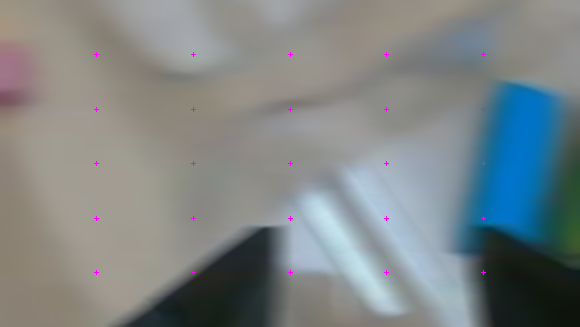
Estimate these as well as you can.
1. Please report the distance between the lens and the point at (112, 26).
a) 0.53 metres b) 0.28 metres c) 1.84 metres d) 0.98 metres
b
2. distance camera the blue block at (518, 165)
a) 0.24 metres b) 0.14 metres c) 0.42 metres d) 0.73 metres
a
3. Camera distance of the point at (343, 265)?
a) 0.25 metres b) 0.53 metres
a
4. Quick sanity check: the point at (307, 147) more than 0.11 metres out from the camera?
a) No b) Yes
b
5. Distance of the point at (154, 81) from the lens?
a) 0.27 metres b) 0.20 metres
a
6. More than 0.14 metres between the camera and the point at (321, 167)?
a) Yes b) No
a
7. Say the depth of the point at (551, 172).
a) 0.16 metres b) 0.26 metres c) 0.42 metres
b
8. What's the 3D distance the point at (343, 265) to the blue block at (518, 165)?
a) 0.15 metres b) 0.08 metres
b
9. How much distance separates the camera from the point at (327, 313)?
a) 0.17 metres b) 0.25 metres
b
